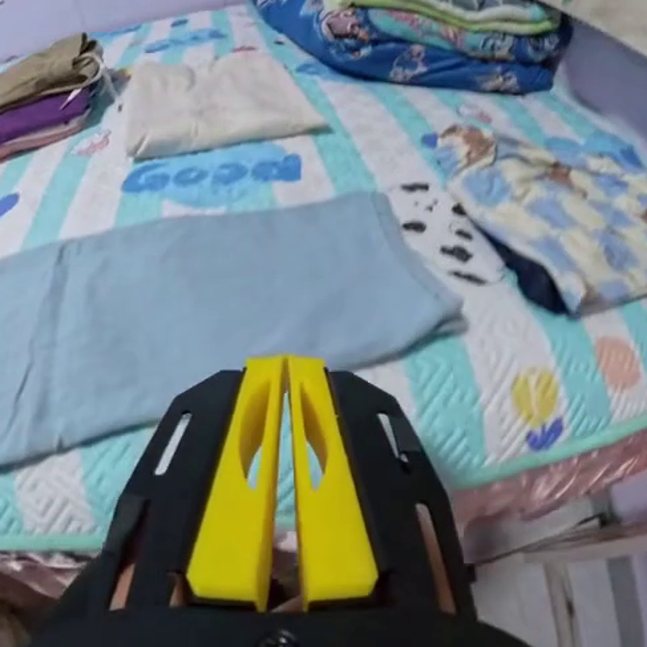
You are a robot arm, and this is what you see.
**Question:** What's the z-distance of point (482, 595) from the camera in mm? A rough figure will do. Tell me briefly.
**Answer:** About 644 mm.

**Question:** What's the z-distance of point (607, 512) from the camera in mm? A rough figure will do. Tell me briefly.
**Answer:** About 744 mm.

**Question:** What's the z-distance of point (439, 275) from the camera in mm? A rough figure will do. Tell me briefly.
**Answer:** About 377 mm.

